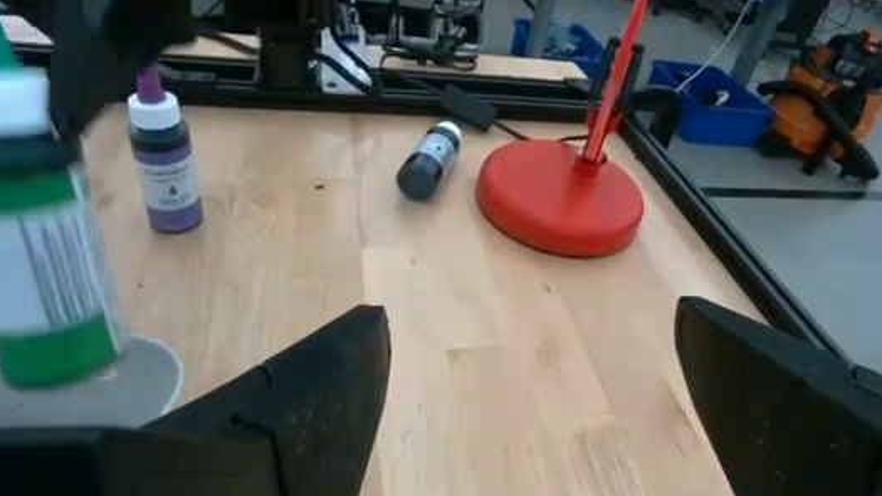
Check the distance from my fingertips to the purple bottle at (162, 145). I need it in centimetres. Around 31.6 cm.
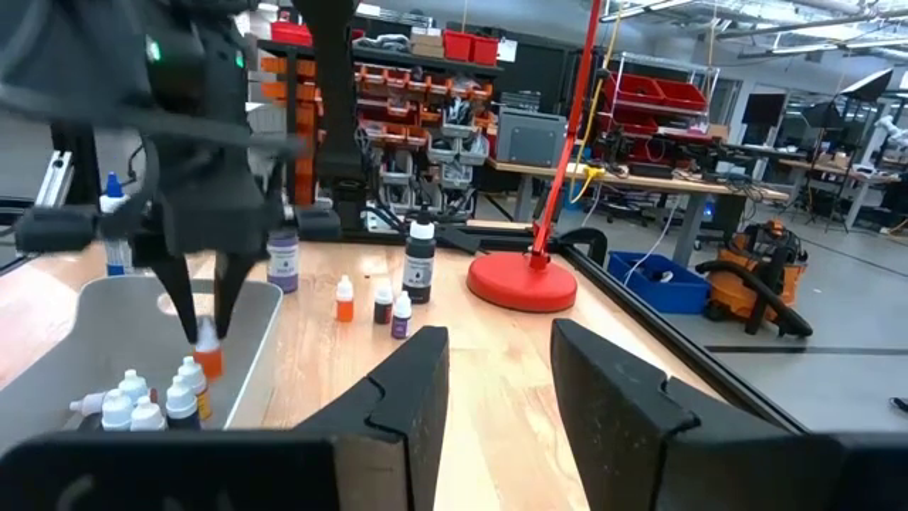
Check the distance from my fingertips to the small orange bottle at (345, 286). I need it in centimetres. Around 39.0 cm.
